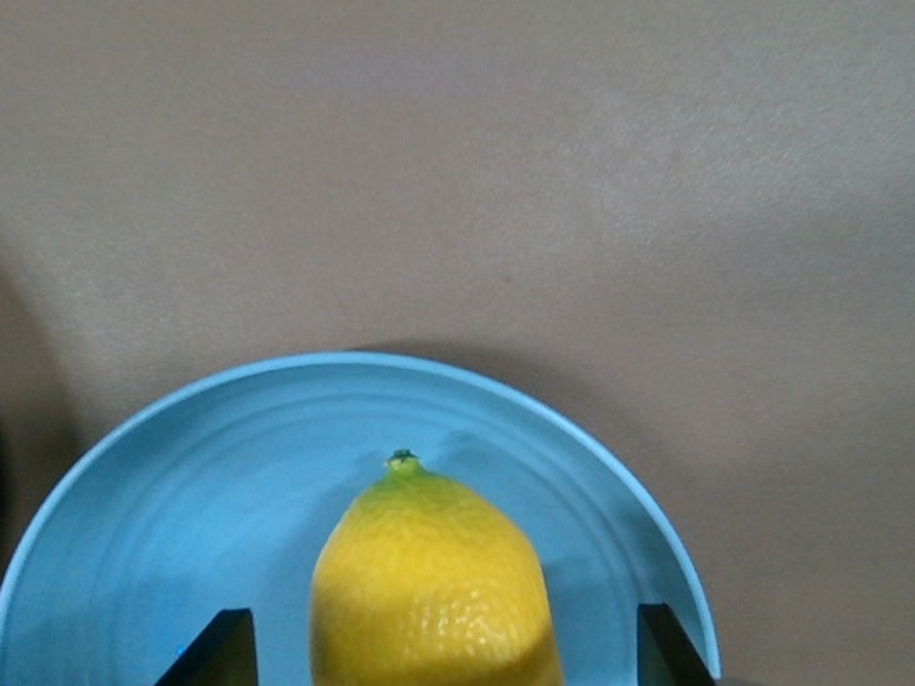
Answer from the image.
left or right the blue plate at (206,506) = Left.
range to the blue plate at (206,506) = 176 mm.
the lemon observed depth = 127 mm.
TCP lateral offset to the lemon = Left: 1 mm.
